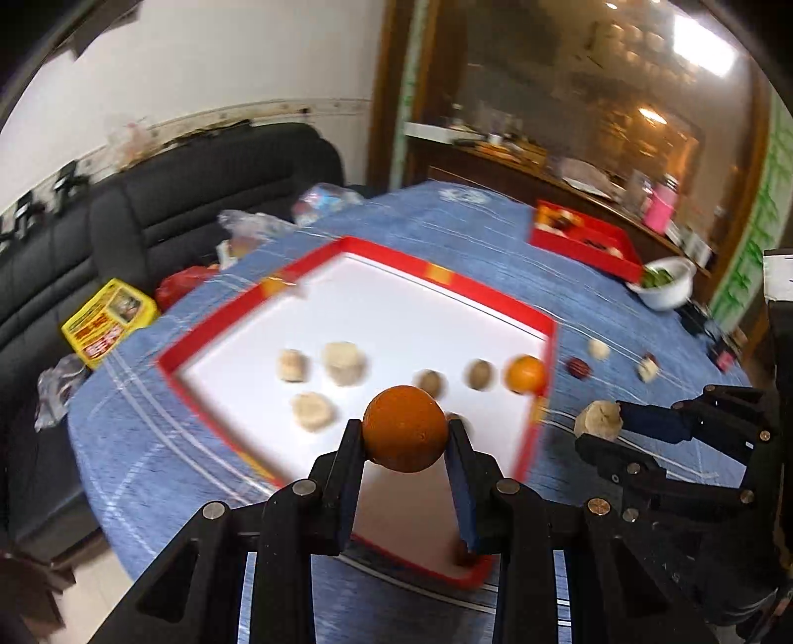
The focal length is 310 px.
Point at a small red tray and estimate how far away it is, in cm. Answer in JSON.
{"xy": [574, 246], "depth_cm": 46.0}
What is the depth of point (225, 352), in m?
0.230
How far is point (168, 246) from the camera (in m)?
0.737
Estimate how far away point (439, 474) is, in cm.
18.5
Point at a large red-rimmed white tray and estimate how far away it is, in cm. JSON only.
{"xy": [411, 314], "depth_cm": 29.5}
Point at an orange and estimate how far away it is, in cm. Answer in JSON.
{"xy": [406, 432], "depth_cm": 9.9}
